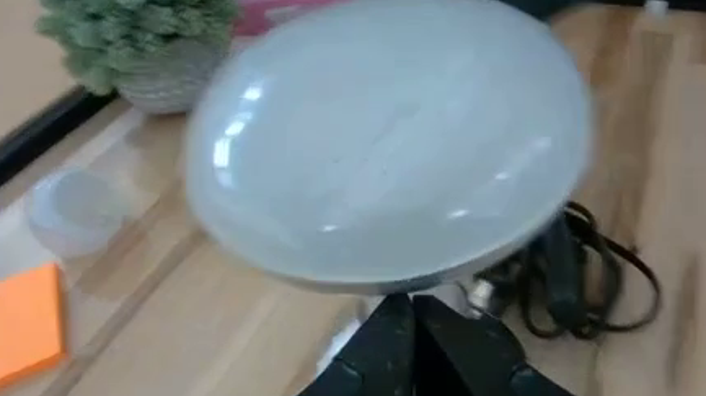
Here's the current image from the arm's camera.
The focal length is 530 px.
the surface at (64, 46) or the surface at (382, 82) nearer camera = the surface at (382, 82)
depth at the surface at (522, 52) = 124 millimeters
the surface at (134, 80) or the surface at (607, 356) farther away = the surface at (134, 80)
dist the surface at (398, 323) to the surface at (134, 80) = 373 millimeters
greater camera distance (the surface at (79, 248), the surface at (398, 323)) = the surface at (79, 248)
